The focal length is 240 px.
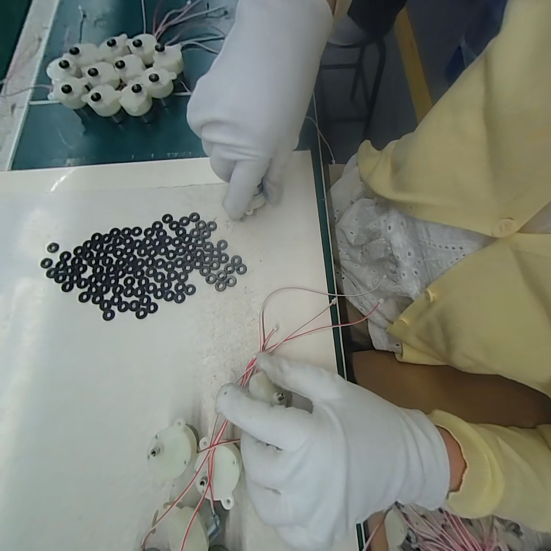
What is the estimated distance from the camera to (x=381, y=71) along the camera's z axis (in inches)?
36.35

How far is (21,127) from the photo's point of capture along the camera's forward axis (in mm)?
287

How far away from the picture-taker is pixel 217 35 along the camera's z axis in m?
0.32

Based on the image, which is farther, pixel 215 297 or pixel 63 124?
pixel 63 124

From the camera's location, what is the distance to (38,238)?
24.7 cm

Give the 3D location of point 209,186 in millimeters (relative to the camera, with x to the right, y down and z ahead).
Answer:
(-71, -95, 260)

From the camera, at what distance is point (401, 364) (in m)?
0.33

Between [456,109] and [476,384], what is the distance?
29.2cm

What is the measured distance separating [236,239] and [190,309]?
0.263 feet

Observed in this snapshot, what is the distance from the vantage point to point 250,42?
15.8 cm

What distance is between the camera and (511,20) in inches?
5.95

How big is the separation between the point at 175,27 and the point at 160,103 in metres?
0.13

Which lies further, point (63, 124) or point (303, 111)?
point (63, 124)

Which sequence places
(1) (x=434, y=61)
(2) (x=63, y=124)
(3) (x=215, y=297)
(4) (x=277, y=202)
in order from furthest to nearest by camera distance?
(1) (x=434, y=61) > (2) (x=63, y=124) > (4) (x=277, y=202) > (3) (x=215, y=297)

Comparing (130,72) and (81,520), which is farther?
(130,72)

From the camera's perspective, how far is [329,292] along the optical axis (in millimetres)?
227

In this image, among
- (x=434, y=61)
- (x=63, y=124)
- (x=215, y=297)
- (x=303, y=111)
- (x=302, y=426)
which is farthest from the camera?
(x=434, y=61)

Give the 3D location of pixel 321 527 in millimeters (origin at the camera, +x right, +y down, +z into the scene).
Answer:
(28, 151, 146)

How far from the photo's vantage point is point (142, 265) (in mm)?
238

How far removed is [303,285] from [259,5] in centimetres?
19.7

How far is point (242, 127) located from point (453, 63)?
1.55 metres

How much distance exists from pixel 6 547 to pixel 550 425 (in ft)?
1.56

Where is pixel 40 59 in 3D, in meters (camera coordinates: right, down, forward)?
(-0.305, -0.281, 0.316)
